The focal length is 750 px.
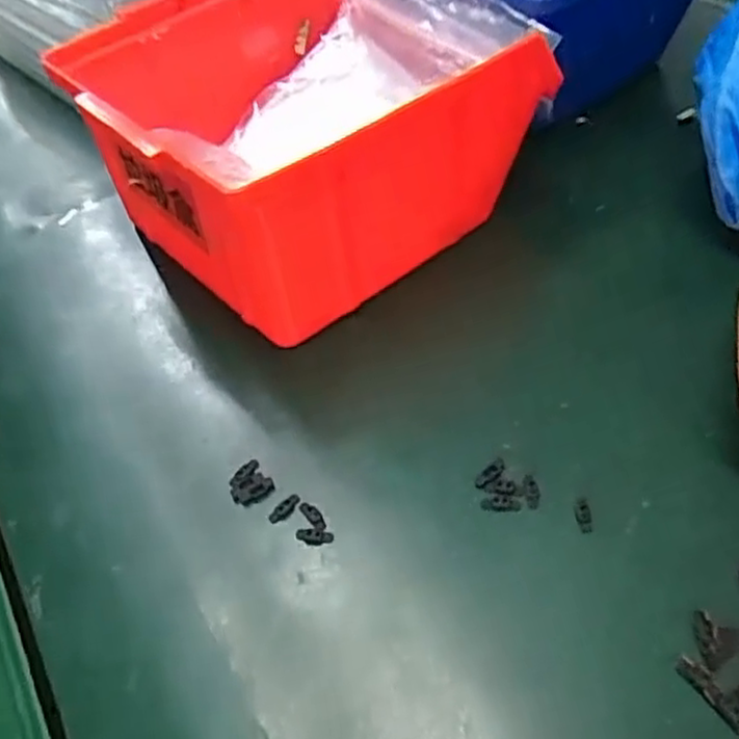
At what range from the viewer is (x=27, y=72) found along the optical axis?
0.415 m

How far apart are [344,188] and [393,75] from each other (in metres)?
0.106

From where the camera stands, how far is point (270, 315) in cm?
24.4

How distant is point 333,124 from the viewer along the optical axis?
0.320 meters

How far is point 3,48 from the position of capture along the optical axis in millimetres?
411

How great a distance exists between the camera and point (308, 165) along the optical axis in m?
0.209

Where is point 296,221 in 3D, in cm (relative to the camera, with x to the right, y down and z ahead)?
(-2.1, -4.1, 21.8)

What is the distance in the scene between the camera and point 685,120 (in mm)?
314

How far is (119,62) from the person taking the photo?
28.2cm

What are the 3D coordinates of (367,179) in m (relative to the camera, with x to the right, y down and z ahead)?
(0.000, -0.054, 0.222)

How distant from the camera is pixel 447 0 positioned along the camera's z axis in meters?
0.280

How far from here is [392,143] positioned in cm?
22.1

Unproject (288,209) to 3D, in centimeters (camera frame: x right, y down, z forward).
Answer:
(-2.2, -4.4, 21.4)
